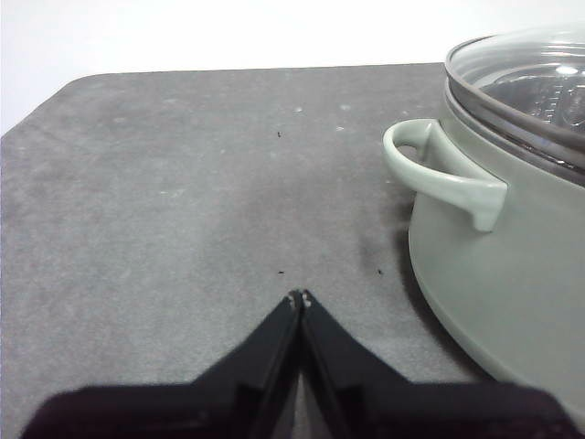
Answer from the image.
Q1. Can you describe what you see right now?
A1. A pale grey-green pot-like appliance with a side handle and a clear lid sits at the right, and my dark gripper is at the bottom over a mostly empty grey surface.

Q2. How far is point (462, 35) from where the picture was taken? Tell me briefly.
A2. About 71.6 cm from the camera.

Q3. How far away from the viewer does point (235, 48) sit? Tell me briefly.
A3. It's roughly 70.4 cm from the lens.

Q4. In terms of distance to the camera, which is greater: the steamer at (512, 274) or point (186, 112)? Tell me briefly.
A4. Point (186, 112) is deeper.

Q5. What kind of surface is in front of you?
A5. A flat, speckled dark grey surface

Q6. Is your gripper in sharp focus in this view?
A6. No, the dark gripper at the bottom looks blurry.

